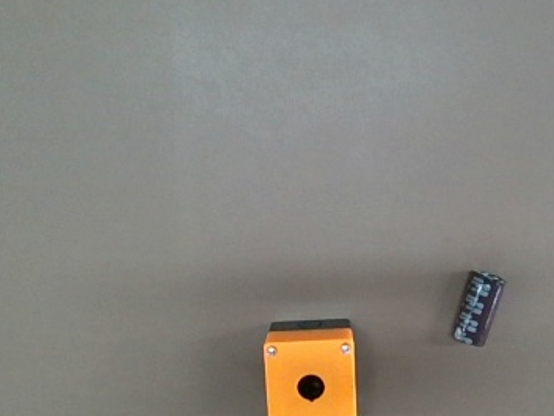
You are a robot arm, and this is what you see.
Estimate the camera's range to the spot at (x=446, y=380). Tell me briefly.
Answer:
About 53.4 cm from the camera.
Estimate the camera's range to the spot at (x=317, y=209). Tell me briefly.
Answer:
About 52.7 cm from the camera.
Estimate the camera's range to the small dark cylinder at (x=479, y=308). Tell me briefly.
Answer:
About 50.0 cm from the camera.
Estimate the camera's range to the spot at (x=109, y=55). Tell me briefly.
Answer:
About 52.8 cm from the camera.
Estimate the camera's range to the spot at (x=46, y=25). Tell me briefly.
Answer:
About 52.9 cm from the camera.
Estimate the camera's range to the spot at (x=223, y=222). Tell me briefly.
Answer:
About 53.5 cm from the camera.
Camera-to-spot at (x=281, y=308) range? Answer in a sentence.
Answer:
That's 53.9 cm.
